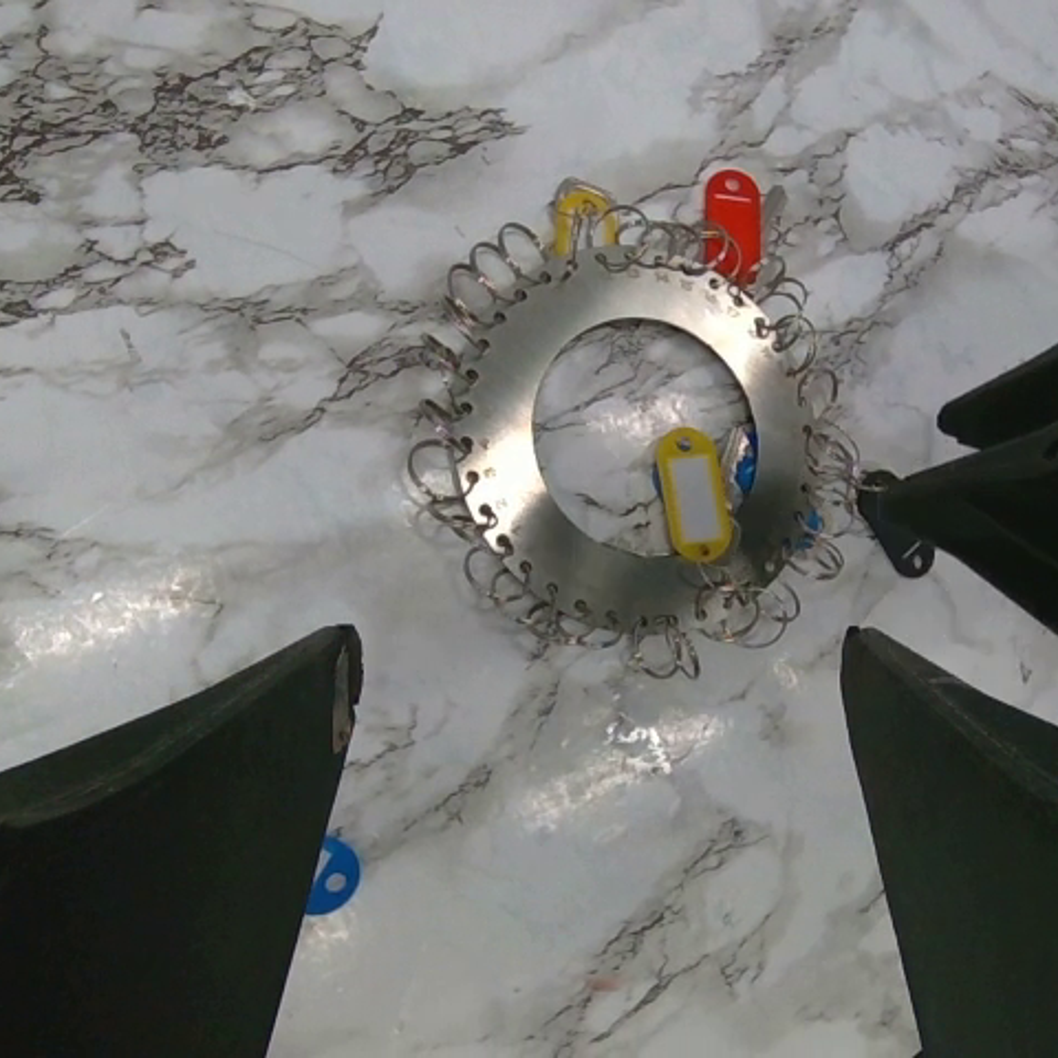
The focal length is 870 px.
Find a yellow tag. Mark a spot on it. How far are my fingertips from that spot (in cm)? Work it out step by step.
Where the fingertips would meet: at (597, 648), depth ≈ 14.9 cm
Yellow tag: at (688, 472), depth ≈ 30.8 cm
Forward = object depth − fingertip depth = 30.8 − 14.9 = 15.9 cm
Right of the fingertips ≈ 2.6 cm
Down from the fingertips ≈ -4.2 cm
Distance = √(forward² + right² + down²) = √(15.9² + 2.6² + (-4.2)²) = 16.6 cm
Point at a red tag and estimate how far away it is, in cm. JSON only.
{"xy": [732, 197], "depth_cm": 33.5}
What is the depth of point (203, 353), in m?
0.256
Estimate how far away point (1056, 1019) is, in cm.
7.6
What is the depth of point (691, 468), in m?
0.308
